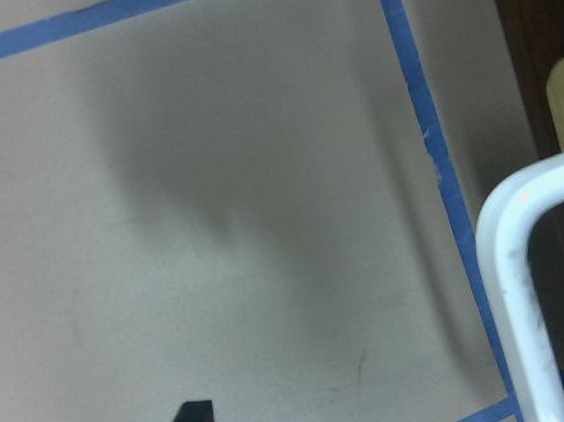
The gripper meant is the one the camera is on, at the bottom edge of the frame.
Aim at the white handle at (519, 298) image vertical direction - Up.
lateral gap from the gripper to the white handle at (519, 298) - 3.5 cm to the right.
